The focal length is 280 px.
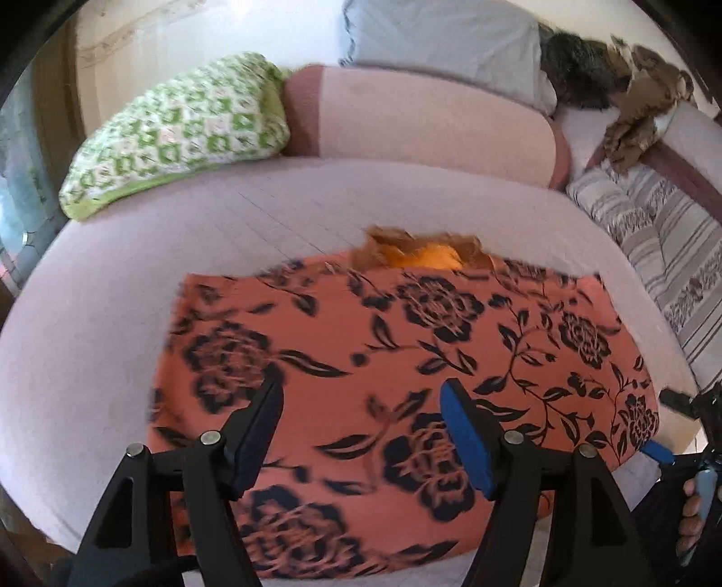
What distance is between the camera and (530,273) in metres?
0.283

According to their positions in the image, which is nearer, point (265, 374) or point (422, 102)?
point (265, 374)

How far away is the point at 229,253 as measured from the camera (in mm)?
281

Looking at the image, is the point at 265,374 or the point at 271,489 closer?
the point at 271,489

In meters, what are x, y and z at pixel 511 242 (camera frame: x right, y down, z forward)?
(0.217, -0.097, 0.350)

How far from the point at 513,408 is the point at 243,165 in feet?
1.899

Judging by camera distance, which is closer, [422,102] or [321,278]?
[321,278]

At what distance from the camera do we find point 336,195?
0.387 meters

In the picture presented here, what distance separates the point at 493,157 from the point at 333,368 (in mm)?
631

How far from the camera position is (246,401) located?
15.8 centimetres

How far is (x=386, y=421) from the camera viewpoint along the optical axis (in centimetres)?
16.0

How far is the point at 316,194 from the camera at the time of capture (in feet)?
1.267

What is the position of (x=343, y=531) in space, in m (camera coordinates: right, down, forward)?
(-0.009, 0.119, 0.115)

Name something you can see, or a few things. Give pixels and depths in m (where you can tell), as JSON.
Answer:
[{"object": "grey pillow", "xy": [441, 41]}, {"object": "striped cushion", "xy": [667, 253]}, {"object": "green-and-white patterned pillow", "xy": [180, 135], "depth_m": 0.338}, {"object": "white quilted bed", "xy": [113, 315]}, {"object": "pink bolster", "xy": [428, 121], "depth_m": 0.493}]

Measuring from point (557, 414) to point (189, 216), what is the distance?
48.4 cm

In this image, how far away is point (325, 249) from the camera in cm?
29.5

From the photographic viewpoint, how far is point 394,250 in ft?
0.922

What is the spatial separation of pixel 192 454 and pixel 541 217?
1.923 ft
